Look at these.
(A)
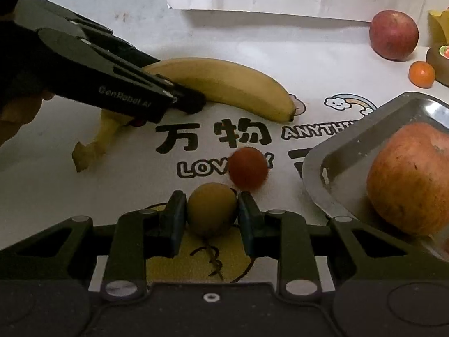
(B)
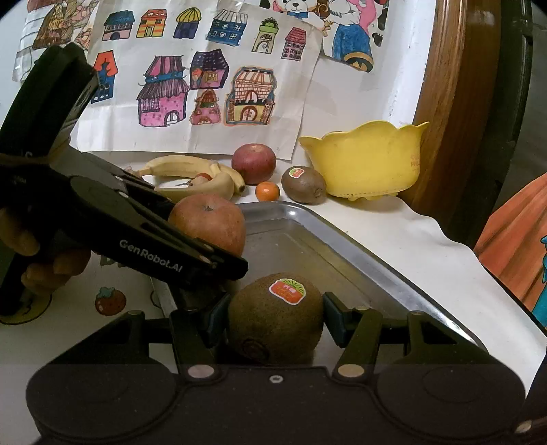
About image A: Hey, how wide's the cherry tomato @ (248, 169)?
Around 2.5 cm, I'd say.
